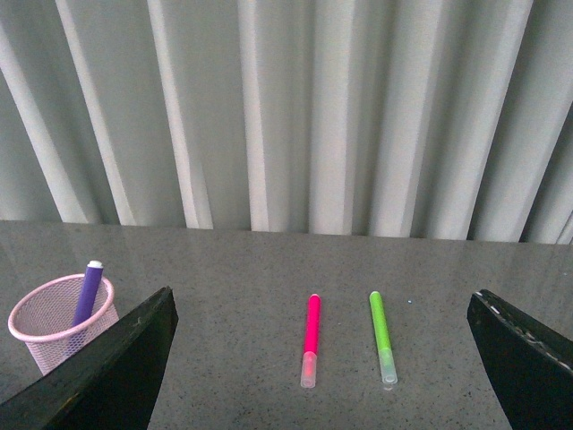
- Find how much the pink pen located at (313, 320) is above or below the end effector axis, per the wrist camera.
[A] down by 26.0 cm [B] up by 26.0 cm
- [A] down by 26.0 cm
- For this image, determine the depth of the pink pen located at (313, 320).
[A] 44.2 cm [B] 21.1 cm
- [A] 44.2 cm
